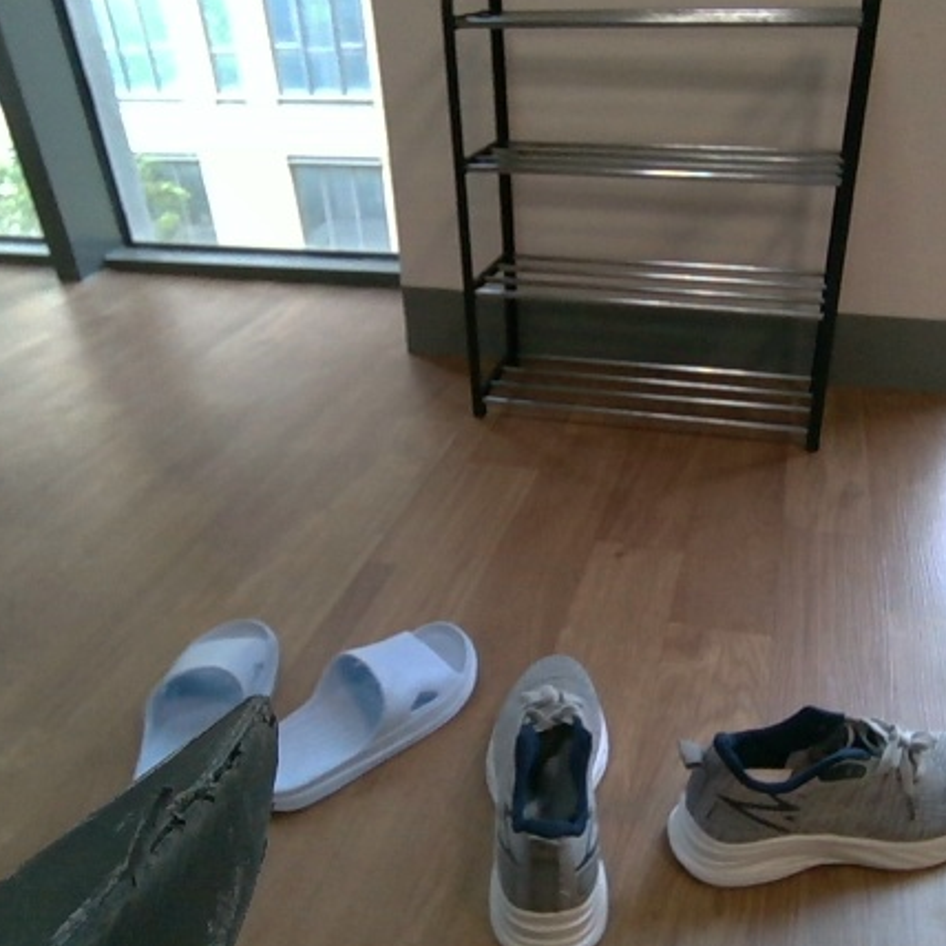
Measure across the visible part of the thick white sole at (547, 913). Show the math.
Real span ~ 7.9 cm
Edges: (491, 916), (606, 911)
Apparent span = sqrt((606 - 491)**2 + (916 - 911)**2) = 115 px
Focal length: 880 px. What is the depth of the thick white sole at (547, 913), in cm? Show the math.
Distance = focal length * real span / apparent span = 880 * 7.9 / 115 = 60.5 cm
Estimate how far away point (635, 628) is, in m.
0.879
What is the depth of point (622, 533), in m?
1.025
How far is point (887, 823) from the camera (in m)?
0.627
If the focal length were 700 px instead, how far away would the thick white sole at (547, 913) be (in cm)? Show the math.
Distance = focal length * real span / apparent span = 700 * 7.9 / 115 = 48.1 cm
